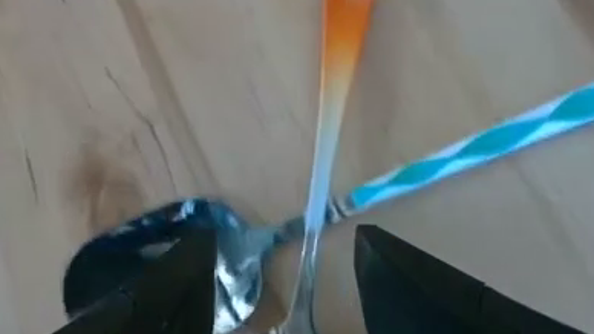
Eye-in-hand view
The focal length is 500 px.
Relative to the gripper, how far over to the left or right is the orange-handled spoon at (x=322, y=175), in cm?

1.2 cm right.

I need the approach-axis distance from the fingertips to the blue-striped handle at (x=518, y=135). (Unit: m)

About 0.037 m.

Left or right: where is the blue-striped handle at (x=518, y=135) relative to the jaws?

Right.

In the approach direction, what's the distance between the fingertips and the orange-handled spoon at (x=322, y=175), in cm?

About 3.7 cm.

